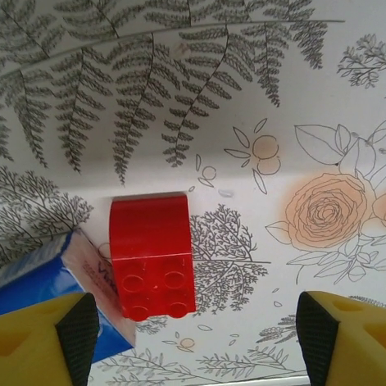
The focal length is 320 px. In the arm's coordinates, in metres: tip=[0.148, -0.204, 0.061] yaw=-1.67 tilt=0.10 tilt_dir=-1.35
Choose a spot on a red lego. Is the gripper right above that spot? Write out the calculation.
Red lego: at (152, 255)
Where the gripper would land: (187, 243)
Gap right in the image ≈ -0.014 m
Gap up in the image ≈ -0.003 m
Image right, in the arm's axes = (cos(yaw), sin(yaw)) = (cos(-1.67), sin(-1.67)) = (-0.099, -0.995)
Image up, in the arm's axes = (-sin(yaw), cos(yaw)) = (0.995, -0.099)
Move = gap right × image right + gap up × image up = -0.014 × (-0.099, -0.995) + (-0.003) × (0.995, -0.099) = (-0.002, 0.014) m
Target = tip + move = (0.148, -0.204) + (-0.002, 0.014) = (0.146, -0.190) m
Distance to move = √((-0.002)² + 0.014²) = 0.014 m
Lined up (within 0.02 m)? 0.014 < 0.02, so yes
